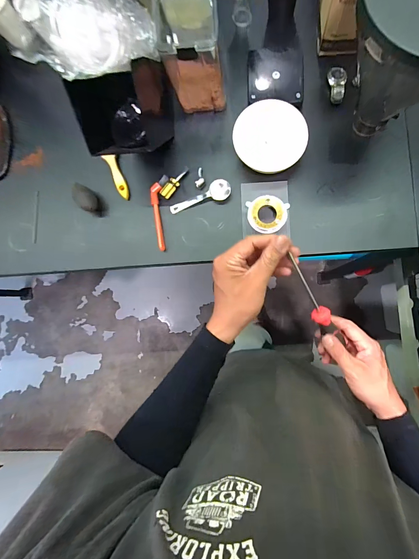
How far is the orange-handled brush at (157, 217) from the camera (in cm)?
56.6
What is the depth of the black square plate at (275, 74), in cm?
56.8
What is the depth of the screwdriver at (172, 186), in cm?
56.5
